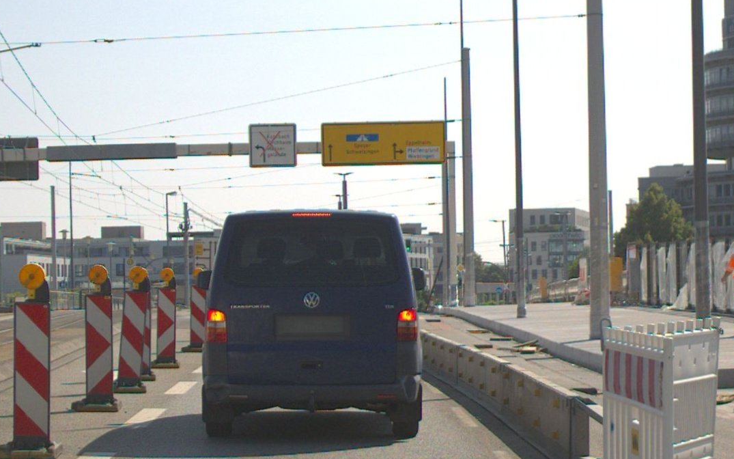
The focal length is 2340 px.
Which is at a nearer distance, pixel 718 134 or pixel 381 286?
pixel 381 286

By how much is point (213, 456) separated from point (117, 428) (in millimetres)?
3415

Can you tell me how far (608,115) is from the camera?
4261 centimetres

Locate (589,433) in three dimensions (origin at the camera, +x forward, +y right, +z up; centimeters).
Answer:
(1713, 163, -148)

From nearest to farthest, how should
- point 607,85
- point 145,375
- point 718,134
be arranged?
point 145,375 < point 718,134 < point 607,85

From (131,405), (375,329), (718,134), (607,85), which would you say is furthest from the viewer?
(607,85)

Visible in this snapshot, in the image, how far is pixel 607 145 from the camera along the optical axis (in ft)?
139

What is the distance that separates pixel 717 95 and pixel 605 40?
11372mm

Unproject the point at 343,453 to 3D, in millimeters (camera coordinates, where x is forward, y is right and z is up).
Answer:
(18733, -187, -1781)

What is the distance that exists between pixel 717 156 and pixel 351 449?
1362 centimetres

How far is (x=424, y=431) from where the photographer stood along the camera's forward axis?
64.1 feet

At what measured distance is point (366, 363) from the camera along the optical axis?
19023 millimetres

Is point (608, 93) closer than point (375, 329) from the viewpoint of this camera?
No

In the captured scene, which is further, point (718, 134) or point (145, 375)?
point (718, 134)

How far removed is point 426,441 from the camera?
19719mm

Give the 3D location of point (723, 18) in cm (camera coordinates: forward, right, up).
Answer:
(3160, 480, 282)

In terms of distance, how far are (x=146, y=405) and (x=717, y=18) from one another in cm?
1068

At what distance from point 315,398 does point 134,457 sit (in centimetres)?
168

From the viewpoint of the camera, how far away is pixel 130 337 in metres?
24.1

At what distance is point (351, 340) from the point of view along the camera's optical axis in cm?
1886

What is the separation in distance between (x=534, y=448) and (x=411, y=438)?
1285 mm

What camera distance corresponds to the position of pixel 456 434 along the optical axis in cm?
2083

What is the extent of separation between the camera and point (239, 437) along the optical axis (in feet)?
64.1
